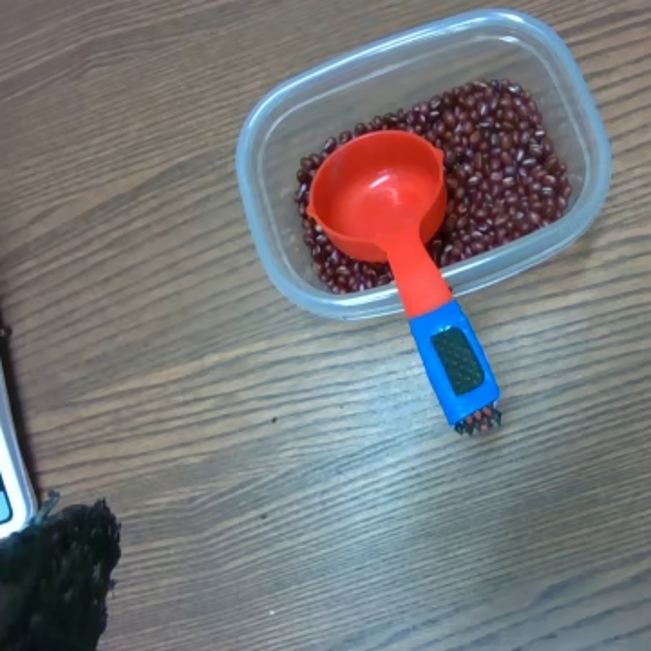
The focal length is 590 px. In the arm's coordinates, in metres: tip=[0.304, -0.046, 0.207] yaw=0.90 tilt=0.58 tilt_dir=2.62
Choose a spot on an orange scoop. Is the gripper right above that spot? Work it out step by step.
Orange scoop: at (378, 196)
Spot straight below the gripper: (447, 449)
Offset right in the image ~ -0.034 m
Offset up in the image ~ 0.129 m
Image right, in the arm's axes = (cos(yaw), sin(yaw)) = (cos(0.90), sin(0.90)) = (0.622, 0.783)
Image up, in the arm's axes = (-sin(yaw), cos(yaw)) = (-0.783, 0.622)
Move = offset right * image right + offset up * image up = -0.034 * (0.622, 0.783) + 0.129 * (-0.783, 0.622) = (-0.122, 0.054) m
New position = tip + move = (0.304, -0.046) + (-0.122, 0.054) = (0.182, 0.008) m
Distance to move = sqrt((-0.122)**2 + 0.054**2) = 0.133 m
Lined up (within 0.02 m)? 0.133 >= 0.02, so no
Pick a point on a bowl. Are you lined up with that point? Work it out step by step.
Bowl: at (490, 44)
Spot straight below the gripper: (447, 449)
Offset right in the image ~ 0.023 m
Offset up in the image ~ 0.190 m
Image right, in the arm's axes = (cos(yaw), sin(yaw)) = (cos(0.90), sin(0.90)) = (0.622, 0.783)
Image up, in the arm's axes = (-sin(yaw), cos(yaw)) = (-0.783, 0.622)
Move = offset right * image right + offset up * image up = 0.023 * (0.622, 0.783) + 0.190 * (-0.783, 0.622) = (-0.134, 0.136) m
New position = tip + move = (0.304, -0.046) + (-0.134, 0.136) = (0.170, 0.090) m
Distance to move = sqrt((-0.134)**2 + 0.136**2) = 0.191 m
Lined up (within 0.02 m)? 0.191 >= 0.02, so no
